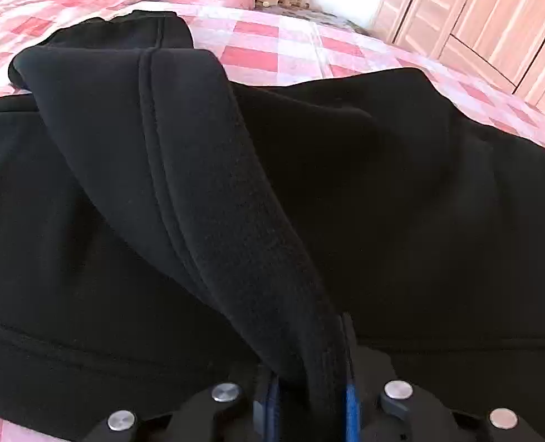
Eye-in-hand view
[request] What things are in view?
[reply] Black garment, checkered cloth, gripper, panelled pinkish wood
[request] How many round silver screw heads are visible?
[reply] There are four round silver screw heads.
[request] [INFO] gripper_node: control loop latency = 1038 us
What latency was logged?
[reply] 1038 us
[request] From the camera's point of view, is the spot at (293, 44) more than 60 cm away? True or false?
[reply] False
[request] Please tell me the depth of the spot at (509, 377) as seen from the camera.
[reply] 12.2 cm
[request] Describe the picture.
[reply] A gripper is at a black fabric garment spread on a pink-and-white checkered cloth, with pinkish wooden panels behind.
